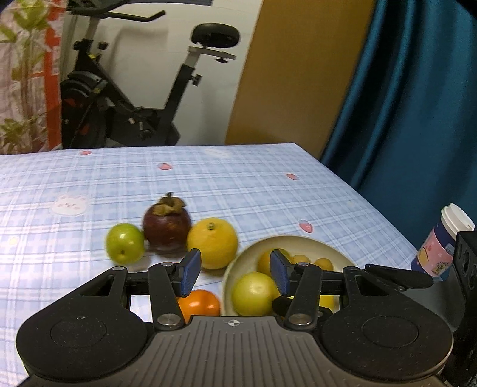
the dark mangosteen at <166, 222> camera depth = 20.9 cm
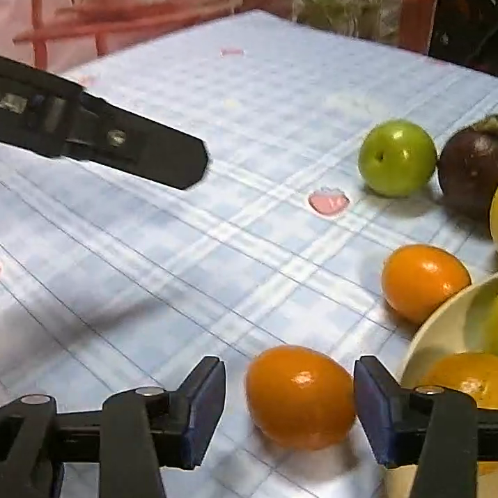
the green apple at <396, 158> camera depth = 26.9 cm
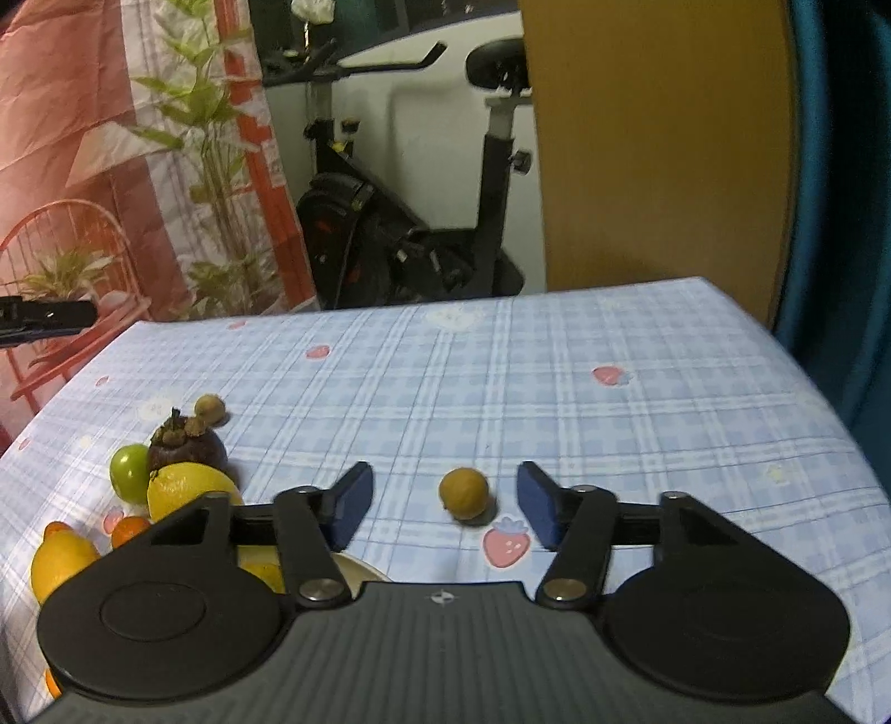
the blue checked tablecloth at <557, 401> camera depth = 27.5 cm
